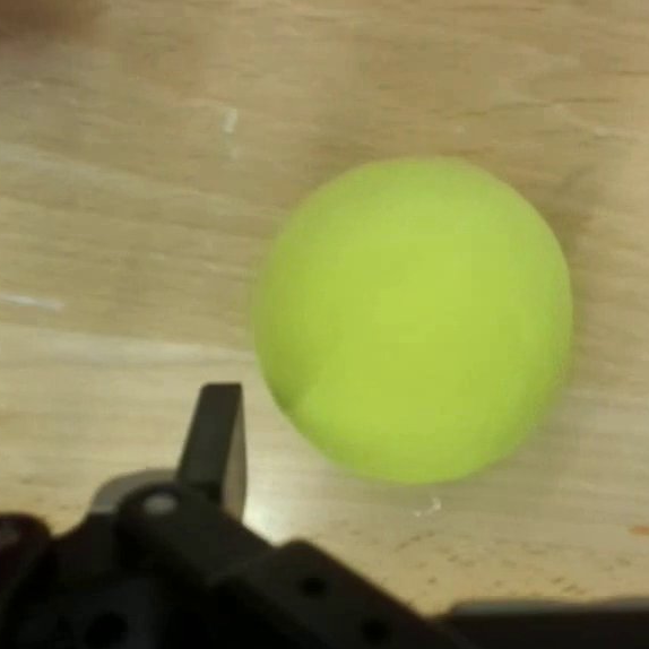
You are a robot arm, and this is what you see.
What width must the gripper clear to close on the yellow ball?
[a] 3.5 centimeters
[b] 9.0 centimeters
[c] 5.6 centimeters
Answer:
c
